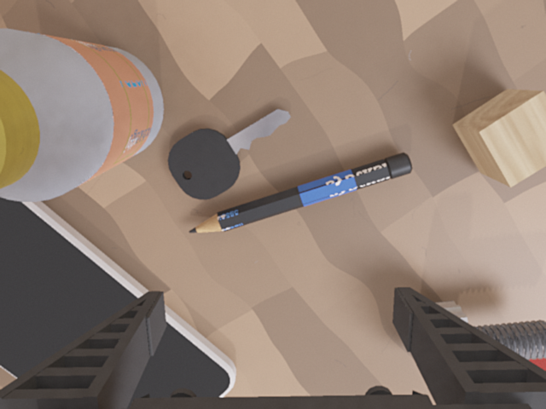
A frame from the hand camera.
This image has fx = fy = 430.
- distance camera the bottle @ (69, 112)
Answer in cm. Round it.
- 11 cm
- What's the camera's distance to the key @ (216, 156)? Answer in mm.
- 180 mm
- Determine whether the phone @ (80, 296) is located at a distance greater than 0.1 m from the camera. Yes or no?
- yes
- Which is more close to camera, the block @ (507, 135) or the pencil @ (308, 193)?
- the block
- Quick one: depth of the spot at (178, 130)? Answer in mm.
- 181 mm
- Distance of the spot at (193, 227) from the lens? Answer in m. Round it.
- 0.19 m
